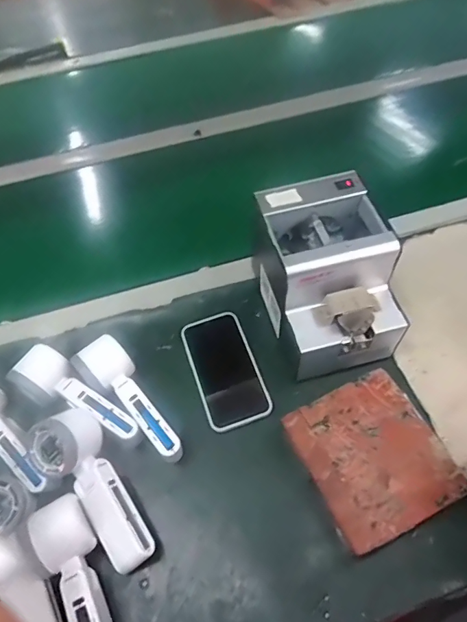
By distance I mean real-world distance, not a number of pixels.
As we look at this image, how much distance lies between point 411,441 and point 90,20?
1581mm

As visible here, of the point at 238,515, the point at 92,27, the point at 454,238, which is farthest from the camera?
the point at 92,27

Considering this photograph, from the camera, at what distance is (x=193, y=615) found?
0.40m

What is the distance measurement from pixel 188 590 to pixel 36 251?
716 millimetres

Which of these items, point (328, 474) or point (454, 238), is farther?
point (454, 238)

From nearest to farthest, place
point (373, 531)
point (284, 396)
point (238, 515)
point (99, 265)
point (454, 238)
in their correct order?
point (373, 531)
point (238, 515)
point (284, 396)
point (454, 238)
point (99, 265)

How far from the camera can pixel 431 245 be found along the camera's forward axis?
1.996ft

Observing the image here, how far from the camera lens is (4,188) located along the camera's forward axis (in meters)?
0.82

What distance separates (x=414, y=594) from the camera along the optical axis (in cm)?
40.3

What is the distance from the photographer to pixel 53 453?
1.418 feet

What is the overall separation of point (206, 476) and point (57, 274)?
64.8 cm

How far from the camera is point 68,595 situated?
381mm

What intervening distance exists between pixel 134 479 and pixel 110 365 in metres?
0.13

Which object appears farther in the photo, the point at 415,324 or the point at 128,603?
the point at 415,324

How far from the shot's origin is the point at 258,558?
427 millimetres

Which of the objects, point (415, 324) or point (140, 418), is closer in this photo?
point (140, 418)

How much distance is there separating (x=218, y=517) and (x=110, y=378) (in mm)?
187

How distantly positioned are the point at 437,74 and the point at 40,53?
2.852 ft

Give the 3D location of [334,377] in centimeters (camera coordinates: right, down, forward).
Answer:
(12.1, 7.9, 52.6)

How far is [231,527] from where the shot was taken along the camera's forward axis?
44.3cm

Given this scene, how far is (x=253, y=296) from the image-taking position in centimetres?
58.8

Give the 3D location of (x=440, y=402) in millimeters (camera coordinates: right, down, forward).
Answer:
(234, 103, 500)

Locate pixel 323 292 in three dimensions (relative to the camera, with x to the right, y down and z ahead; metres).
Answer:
(0.099, -0.020, 0.488)
